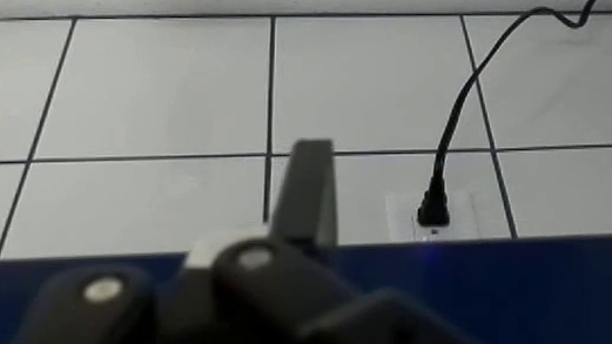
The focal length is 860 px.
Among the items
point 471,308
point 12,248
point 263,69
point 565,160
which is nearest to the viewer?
point 471,308

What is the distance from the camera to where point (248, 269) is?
0.115 metres

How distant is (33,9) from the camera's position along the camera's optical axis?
2.952 feet

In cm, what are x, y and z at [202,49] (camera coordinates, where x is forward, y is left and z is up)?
(86.7, 10.2, 12.3)

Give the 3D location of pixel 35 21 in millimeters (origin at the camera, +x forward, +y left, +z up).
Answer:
(906, 275, 156)

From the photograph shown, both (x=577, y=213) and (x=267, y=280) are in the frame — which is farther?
(x=577, y=213)

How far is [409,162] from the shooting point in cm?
75.6

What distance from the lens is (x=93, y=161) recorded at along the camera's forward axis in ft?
2.512

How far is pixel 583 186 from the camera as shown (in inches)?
28.96

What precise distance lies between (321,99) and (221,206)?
0.504ft

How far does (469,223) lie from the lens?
711mm

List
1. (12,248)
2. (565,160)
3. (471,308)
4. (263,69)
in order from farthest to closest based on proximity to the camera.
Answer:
1. (263,69)
2. (565,160)
3. (12,248)
4. (471,308)

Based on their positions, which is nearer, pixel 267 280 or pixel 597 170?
pixel 267 280

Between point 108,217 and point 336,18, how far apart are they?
1.076 ft

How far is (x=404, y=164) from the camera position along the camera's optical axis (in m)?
0.754

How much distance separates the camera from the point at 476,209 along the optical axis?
720 mm

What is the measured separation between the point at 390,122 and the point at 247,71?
0.156m

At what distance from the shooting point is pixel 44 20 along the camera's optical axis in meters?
0.905

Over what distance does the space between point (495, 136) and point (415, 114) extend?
7.7 cm

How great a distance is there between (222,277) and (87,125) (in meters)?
0.710

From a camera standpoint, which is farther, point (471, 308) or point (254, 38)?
point (254, 38)

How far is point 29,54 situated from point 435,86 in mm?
399

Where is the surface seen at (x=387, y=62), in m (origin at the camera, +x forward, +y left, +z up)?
(0.851, -0.082, 0.110)
